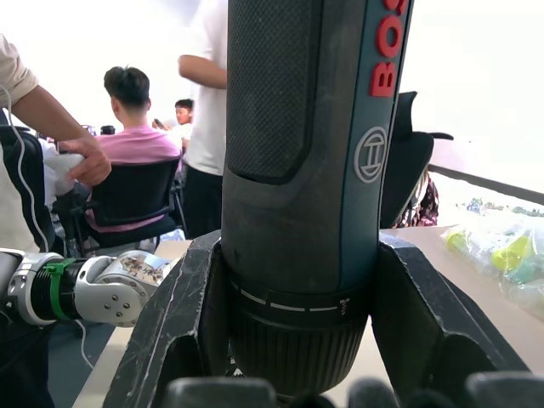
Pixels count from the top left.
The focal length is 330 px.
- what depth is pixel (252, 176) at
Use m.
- 0.067 m
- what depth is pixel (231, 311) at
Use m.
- 0.082 m
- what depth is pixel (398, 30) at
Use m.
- 0.060 m
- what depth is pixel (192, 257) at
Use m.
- 0.077 m
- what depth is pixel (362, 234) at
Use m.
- 0.070 m
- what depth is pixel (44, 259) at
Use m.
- 0.307 m
